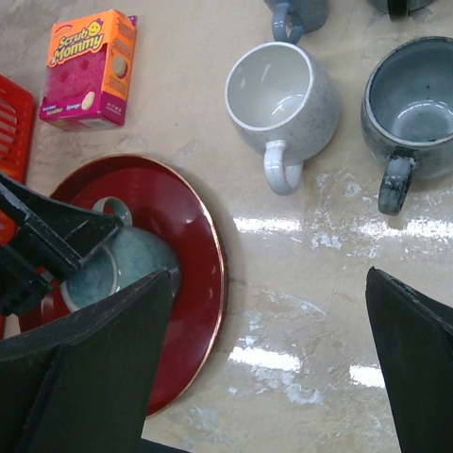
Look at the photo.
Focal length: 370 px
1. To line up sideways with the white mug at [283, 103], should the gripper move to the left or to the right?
right
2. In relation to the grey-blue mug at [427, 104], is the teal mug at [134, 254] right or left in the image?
left
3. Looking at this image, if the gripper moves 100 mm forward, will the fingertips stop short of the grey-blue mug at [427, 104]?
yes
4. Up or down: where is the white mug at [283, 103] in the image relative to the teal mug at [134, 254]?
up
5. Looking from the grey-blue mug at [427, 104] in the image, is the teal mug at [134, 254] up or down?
down
